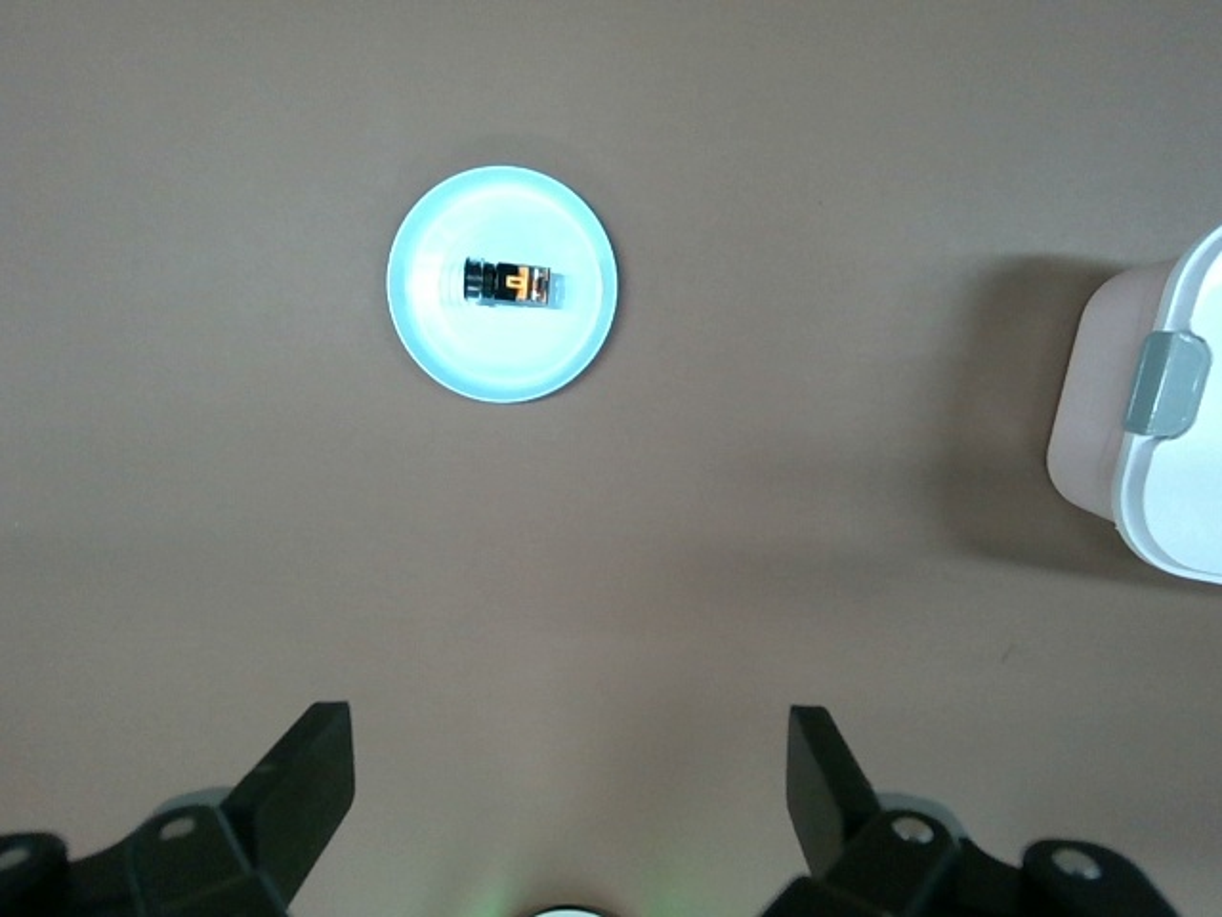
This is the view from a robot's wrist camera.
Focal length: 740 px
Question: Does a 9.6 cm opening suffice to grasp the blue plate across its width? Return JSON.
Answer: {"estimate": false}

